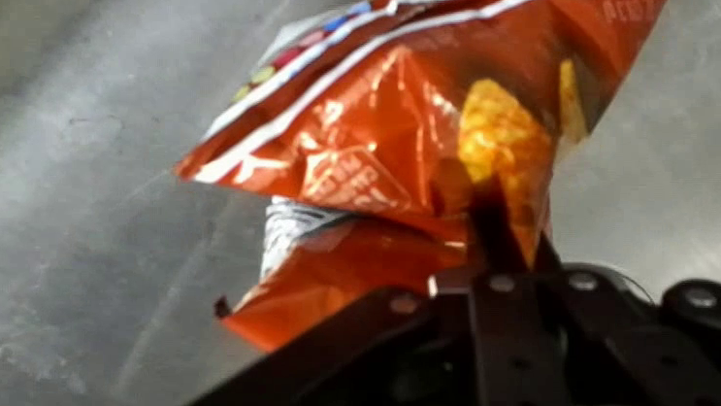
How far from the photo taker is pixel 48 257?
0.844ft

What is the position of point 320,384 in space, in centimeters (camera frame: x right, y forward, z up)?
(-0.6, 10.1, -2.5)

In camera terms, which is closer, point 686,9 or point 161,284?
point 686,9

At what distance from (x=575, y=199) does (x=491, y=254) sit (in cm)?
16.5

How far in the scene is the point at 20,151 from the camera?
237 millimetres

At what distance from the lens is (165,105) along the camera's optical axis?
23.8 centimetres

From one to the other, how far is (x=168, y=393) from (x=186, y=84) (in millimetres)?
135

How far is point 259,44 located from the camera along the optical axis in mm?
233

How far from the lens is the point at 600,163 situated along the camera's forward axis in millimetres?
278

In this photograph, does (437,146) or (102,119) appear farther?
(102,119)

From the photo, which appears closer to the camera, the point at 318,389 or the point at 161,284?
the point at 318,389

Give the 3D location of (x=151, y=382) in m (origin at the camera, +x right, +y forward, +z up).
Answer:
(-0.085, 0.293, -0.073)

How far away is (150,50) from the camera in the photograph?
22.8cm

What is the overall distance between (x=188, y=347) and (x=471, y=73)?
0.639ft

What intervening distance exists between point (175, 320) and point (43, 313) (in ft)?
0.156

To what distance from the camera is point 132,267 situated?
266 millimetres

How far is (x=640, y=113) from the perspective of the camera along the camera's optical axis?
268mm

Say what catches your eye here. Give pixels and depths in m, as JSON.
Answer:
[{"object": "red packet", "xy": [357, 145], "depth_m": 0.144}]
